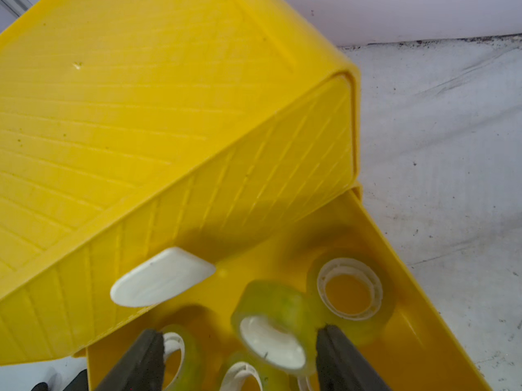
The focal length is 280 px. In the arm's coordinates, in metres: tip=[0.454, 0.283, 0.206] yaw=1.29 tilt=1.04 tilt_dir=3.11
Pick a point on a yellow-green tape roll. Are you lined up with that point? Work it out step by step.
Yellow-green tape roll: at (273, 319)
Where the gripper would land if it went straight down: (273, 345)
Gap right in the picture ≈ 0.001 m
Gap up in the picture ≈ 0.011 m
Picture right, in the arm's axes = (cos(yaw), sin(yaw)) = (cos(1.29), sin(1.29)) = (0.277, 0.961)
Picture up, in the arm's axes = (-sin(yaw), cos(yaw)) = (-0.961, 0.277)
Move = gap right × picture right + gap up × picture up = 0.001 × (0.277, 0.961) + 0.011 × (-0.961, 0.277) = (-0.010, 0.004) m
Goal = tip + move = (0.454, 0.283) + (-0.010, 0.004) = (0.444, 0.287) m
Length of the move = √((-0.010)² + 0.004²) = 0.011 m
Lined up (within 0.02 m)? 0.011 < 0.02, so yes
